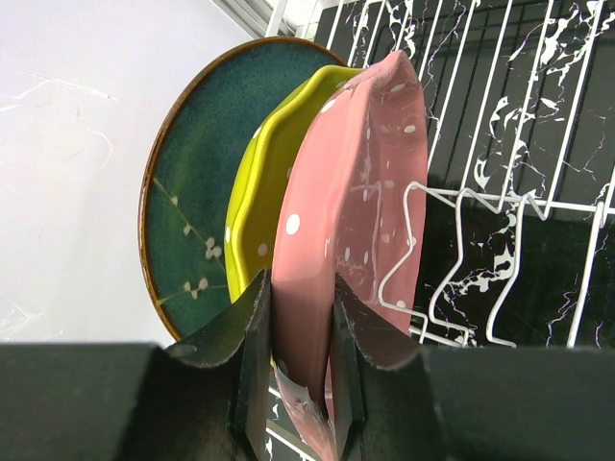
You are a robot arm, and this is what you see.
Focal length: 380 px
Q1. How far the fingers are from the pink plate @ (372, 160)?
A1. 9.5 centimeters

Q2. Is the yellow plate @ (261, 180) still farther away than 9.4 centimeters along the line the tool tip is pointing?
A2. no

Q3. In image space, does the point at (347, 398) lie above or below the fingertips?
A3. below

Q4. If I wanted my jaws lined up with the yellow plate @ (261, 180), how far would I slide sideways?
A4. left 1.9 centimeters

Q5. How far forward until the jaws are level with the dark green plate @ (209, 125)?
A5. 8.2 centimeters

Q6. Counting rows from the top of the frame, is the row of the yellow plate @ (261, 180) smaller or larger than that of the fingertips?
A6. smaller

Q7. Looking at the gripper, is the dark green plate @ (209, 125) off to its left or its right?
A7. left

